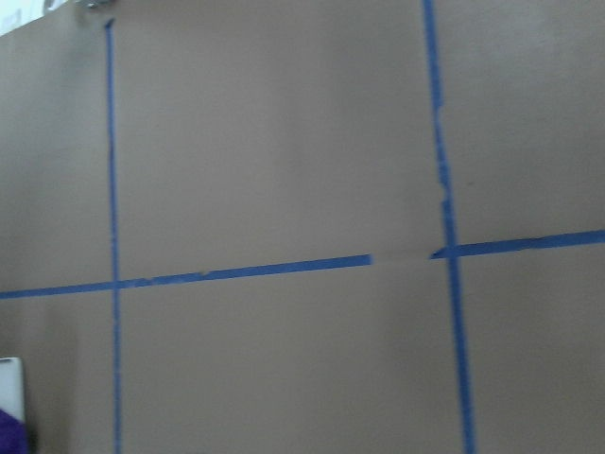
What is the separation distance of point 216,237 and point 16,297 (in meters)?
0.343

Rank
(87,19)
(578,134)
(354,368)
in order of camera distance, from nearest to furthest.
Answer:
(578,134) < (354,368) < (87,19)

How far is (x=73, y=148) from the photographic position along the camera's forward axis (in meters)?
0.587

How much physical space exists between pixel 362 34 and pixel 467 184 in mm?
181

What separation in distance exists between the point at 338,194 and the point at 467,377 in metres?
0.198

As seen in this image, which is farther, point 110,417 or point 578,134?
point 110,417

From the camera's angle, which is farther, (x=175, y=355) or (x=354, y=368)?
(x=175, y=355)

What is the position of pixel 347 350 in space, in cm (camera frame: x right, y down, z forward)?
(4.1, 11.7, 41.0)

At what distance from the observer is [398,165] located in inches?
15.92

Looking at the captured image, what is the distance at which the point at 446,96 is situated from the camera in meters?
0.392

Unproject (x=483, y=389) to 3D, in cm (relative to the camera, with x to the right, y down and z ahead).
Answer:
(14.8, 13.5, 36.0)

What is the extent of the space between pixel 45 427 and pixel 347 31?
0.607m

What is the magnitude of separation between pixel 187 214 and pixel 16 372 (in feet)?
1.135

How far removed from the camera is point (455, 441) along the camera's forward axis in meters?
0.366

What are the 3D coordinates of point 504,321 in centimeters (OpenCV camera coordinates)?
(16.4, 7.8, 35.8)

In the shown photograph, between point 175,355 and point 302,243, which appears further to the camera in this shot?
point 175,355

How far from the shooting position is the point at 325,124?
438 mm

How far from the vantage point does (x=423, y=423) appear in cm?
37.7

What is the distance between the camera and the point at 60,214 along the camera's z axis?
0.587 m

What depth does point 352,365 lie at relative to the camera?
407mm

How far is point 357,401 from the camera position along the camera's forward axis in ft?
1.320

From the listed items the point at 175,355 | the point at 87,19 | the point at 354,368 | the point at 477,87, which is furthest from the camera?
the point at 87,19

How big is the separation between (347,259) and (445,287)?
0.303 ft
